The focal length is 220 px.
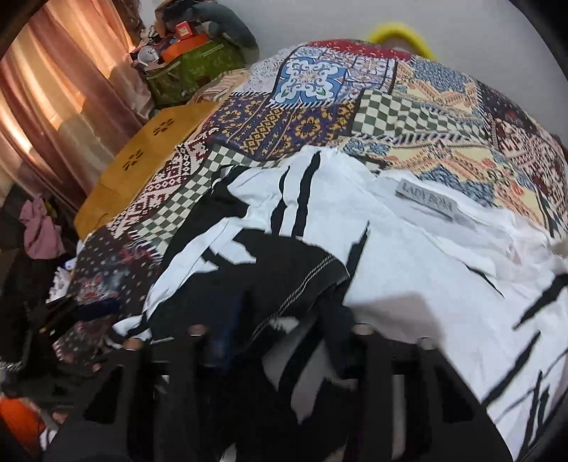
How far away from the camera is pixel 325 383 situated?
82 millimetres

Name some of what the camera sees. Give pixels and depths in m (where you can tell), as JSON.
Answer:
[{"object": "garment", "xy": [408, 284], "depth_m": 0.096}, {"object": "folded black sleeve", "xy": [284, 269], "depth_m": 0.119}, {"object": "yellow hoop", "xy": [401, 38]}]

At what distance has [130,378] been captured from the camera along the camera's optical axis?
0.160 feet

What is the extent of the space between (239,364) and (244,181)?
144 millimetres

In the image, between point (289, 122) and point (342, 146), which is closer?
point (342, 146)

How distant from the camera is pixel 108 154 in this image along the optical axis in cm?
106.1

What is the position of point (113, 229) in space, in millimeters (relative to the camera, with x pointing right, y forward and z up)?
(-245, 260, 9)

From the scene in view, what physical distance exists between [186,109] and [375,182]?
2.054 feet

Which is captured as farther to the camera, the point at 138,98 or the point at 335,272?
the point at 138,98

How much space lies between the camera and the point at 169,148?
17.55 inches

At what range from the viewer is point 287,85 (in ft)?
1.093

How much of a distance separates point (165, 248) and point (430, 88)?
481mm

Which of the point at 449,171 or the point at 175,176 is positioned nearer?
the point at 449,171

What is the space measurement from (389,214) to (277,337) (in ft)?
0.318

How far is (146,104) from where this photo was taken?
1.158 m

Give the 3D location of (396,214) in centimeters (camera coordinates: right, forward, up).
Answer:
(7.3, 12.1, 1.3)

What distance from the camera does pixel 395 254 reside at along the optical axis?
108 mm

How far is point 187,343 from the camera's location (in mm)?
71
